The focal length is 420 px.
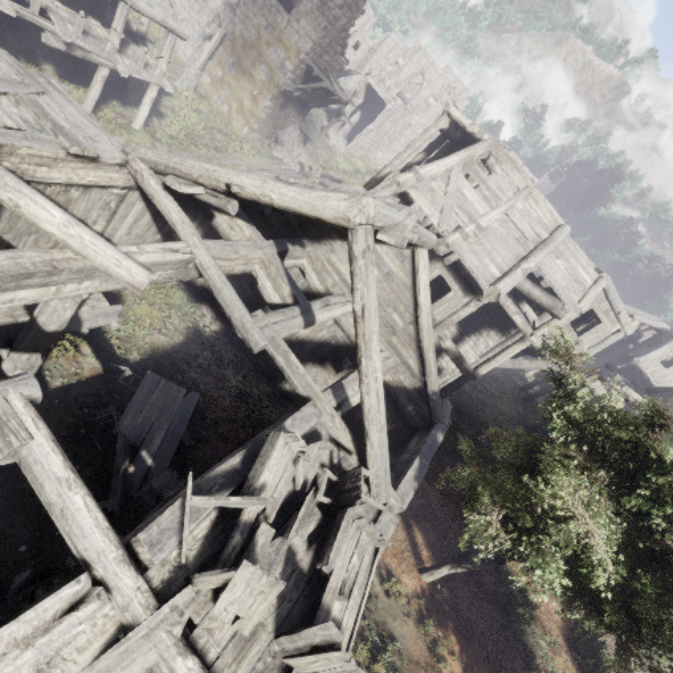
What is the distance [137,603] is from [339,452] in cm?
459

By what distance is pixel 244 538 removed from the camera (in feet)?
17.3

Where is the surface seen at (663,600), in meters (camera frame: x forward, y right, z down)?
(8.15, 6.12, 4.99)

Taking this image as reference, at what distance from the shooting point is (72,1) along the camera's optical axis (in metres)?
16.8

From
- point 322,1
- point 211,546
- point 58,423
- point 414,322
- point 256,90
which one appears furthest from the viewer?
point 256,90

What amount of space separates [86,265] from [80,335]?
143 inches

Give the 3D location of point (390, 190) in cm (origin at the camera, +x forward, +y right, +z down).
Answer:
(1149, 139, -386)

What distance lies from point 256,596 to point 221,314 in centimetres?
1156

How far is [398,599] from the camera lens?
10620 millimetres

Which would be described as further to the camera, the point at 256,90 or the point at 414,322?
the point at 256,90

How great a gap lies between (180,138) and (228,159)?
11.1ft

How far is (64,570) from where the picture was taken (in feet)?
23.1

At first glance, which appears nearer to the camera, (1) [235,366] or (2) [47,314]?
(2) [47,314]

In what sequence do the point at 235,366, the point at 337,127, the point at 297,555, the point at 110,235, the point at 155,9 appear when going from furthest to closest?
the point at 337,127
the point at 155,9
the point at 235,366
the point at 110,235
the point at 297,555

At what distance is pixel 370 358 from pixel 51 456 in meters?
4.96

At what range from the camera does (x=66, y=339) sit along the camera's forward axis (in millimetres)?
10651

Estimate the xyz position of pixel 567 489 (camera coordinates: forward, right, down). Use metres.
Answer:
(7.23, 3.85, 2.57)

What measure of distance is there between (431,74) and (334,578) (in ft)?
167

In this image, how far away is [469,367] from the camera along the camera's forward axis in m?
17.7

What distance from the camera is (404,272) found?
39.1ft

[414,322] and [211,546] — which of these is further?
[414,322]

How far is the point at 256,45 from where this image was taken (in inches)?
1053

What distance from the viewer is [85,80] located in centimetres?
1989
